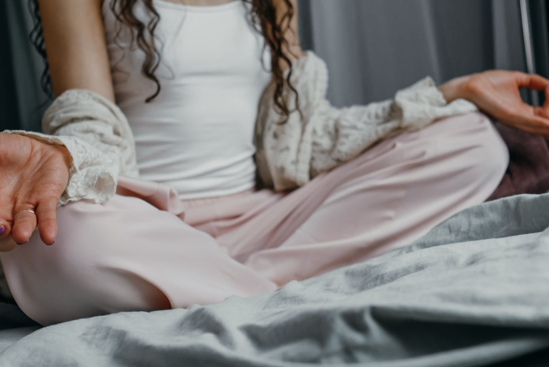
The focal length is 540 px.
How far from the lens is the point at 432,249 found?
24.5 inches

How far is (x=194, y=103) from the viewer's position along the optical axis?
118cm

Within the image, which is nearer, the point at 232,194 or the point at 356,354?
the point at 356,354

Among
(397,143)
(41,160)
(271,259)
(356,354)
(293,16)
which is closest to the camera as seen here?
(356,354)

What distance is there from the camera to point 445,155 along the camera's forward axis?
3.39 ft

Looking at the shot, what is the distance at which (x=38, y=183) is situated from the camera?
2.13 feet

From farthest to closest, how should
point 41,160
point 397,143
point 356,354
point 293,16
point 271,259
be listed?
1. point 293,16
2. point 397,143
3. point 271,259
4. point 41,160
5. point 356,354

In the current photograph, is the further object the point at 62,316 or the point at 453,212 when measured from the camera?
the point at 453,212

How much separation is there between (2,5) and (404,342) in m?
2.24

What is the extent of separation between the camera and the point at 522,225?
25.9 inches

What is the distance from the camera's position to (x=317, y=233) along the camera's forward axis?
3.31ft

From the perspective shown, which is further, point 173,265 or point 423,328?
point 173,265

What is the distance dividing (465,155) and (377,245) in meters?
0.25

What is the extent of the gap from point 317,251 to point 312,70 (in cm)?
53

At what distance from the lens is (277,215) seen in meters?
1.12

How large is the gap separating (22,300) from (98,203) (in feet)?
0.50

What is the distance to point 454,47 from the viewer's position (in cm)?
205

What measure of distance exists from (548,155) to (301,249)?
0.57 m

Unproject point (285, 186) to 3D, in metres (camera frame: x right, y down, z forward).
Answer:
(0.02, 0.01, 1.20)

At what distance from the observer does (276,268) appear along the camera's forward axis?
0.92 metres

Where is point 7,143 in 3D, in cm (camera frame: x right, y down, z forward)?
(-33, -5, 66)

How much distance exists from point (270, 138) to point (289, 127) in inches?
2.0

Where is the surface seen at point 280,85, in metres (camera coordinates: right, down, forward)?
(0.01, -0.23, 1.28)
